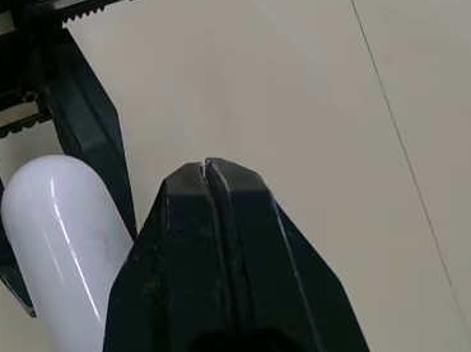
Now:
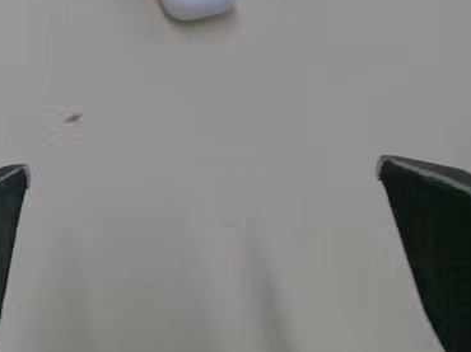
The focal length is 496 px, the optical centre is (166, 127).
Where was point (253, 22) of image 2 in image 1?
hidden
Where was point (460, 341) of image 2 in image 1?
on the gripper
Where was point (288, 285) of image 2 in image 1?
out of view
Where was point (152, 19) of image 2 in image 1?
hidden
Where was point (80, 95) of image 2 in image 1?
out of view
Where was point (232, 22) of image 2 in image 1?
hidden
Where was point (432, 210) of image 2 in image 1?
on the gripper
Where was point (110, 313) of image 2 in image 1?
out of view
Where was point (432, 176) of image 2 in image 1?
on the gripper
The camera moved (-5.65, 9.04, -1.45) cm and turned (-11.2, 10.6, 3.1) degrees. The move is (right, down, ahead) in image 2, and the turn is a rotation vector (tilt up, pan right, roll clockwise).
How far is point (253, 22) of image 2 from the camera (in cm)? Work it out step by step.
Match in image 1: hidden, so can't triangulate
Depth by eye ≈ 28.9 cm
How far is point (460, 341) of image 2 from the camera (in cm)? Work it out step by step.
Match in image 1: it moves with the camera, so can't triangulate
Depth by eye ≈ 7.5 cm
